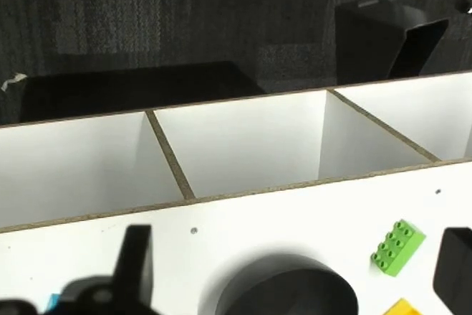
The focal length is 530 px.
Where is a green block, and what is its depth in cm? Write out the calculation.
Pixel: (402, 240)
Edge pixels: (381, 269), (413, 226)
Size in pixels = sqrt((413 - 381)^2 + (269 - 226)^2) = 54 px
Actual size: about 6.9 cm
Depth = focal length * actual size / size in pixels = 530 * 6.9 / 54 = 67.7 cm
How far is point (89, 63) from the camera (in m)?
1.321
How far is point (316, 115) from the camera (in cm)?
90.3
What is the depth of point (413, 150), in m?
0.702
